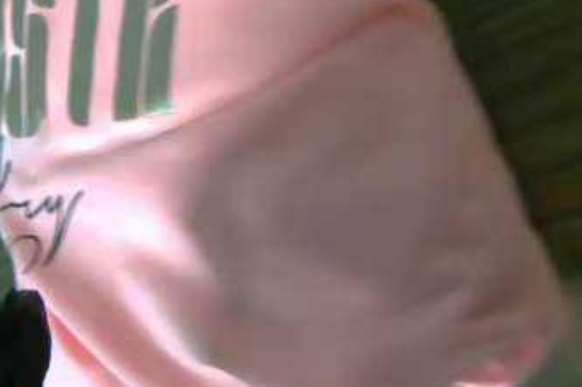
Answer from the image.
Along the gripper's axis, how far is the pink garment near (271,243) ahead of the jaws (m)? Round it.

Estimated 0.03 meters.

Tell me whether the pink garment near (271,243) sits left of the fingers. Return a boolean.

true

